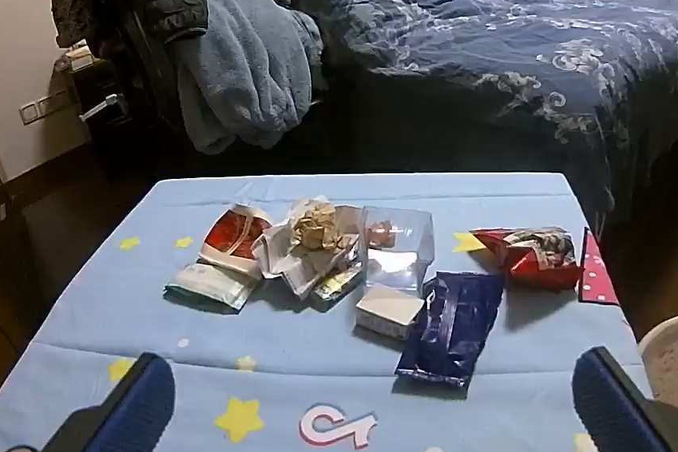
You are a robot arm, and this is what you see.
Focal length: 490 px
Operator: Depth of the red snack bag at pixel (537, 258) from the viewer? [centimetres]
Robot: 40.7 centimetres
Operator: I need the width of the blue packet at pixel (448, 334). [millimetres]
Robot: 59 millimetres
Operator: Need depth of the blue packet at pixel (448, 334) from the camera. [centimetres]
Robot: 36.7 centimetres
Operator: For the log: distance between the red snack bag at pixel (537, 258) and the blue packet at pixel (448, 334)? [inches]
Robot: 4.2 inches
